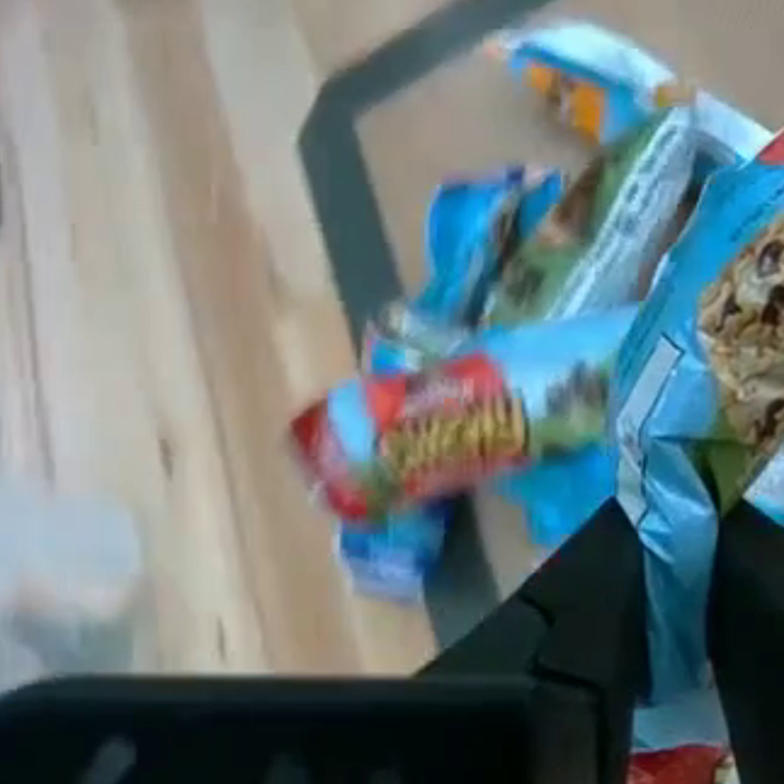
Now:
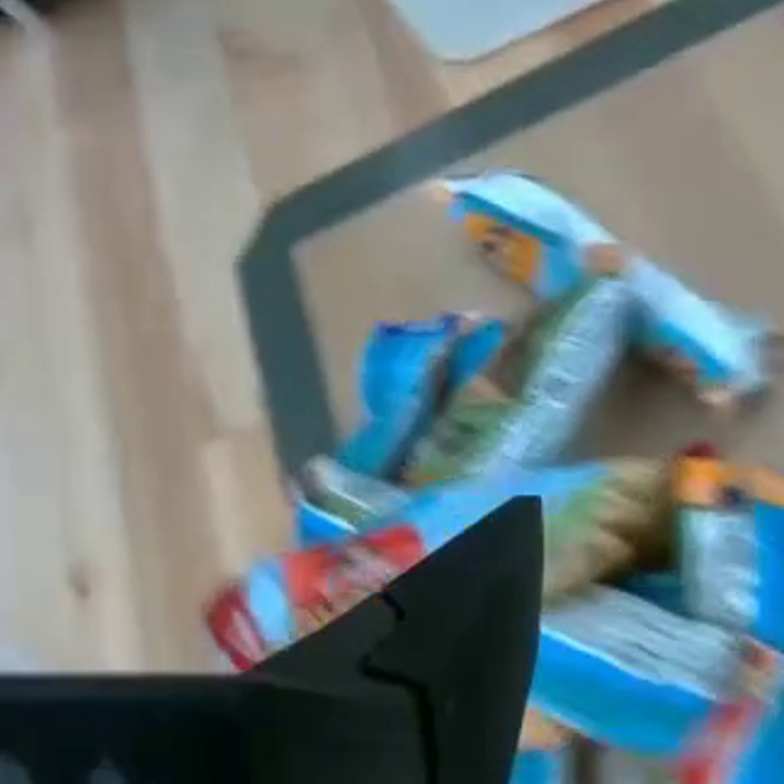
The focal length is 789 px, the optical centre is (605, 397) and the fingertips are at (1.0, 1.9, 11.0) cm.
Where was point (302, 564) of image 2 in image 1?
[381, 392]
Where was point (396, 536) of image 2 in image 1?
[472, 363]
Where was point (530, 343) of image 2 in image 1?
[599, 183]
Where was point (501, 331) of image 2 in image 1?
[564, 181]
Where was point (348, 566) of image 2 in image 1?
[427, 393]
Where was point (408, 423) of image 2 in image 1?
[478, 271]
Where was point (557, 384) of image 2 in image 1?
[626, 221]
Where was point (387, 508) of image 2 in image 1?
[461, 343]
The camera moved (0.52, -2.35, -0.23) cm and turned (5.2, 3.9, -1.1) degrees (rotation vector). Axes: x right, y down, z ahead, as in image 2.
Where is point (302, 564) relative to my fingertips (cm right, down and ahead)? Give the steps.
In image 1: (381, 392)
Lens distortion: small
Without the rotation = (381, 392) rotated by (-5.2, -3.9, 1.1) degrees = (320, 460)
Parallax in y = 460 - 564 = -104 px
Pixels from centre = 460 - 397 = 63 px
Depth = (focal length × move down - pixels from centre × move ahead) / parallax = (789 × (-2.35) - 63 × (-0.23)) / (-104) = (-1854.15 - (-14.49)) / (-104) = -1839.66 / (-104) = 17.7 cm
Right of the camera = (x - centre x) × depth / focal length = (302 - 605) × 17.7 / 789 = -6.8 cm
Down from the camera = (y - centre y) × depth / focal length = (564 - 397) × 17.7 / 789 = 3.7 cm
From the fingertips = (right, down, depth) - fingertips = (-6.8, 3.7, 17.7) - (1.0, 1.9, 11.0) = (-7.8, 1.8, 6.7) cm
Would the fingertips close on that exact spot? no
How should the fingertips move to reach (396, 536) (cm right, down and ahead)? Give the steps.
In image 1: (472, 363)
Lens distortion: small
Without the rotation = (472, 363) rotated by (-5.2, -3.9, 1.1) degrees = (416, 432)
Parallax in y = 432 - 536 = -104 px
Pixels from centre = 432 - 397 = 35 px
Depth = (focal length × move down - pixels from centre × move ahead) / parallax = (789 × (-2.35) - 35 × (-0.23)) / (-104) = (-1854.15 - (-8.05)) / (-104) = -1846.1 / (-104) = 17.8 cm
Right of the camera = (x - centre x) × depth / focal length = (396 - 605) × 17.8 / 789 = -4.7 cm
Down from the camera = (y - centre y) × depth / focal length = (536 - 397) × 17.8 / 789 = 3.1 cm
From the fingertips = (right, down, depth) - fingertips = (-4.7, 3.1, 17.8) - (1.0, 1.9, 11.0) = (-5.7, 1.2, 6.8) cm
Would the fingertips close on that exact spot? no
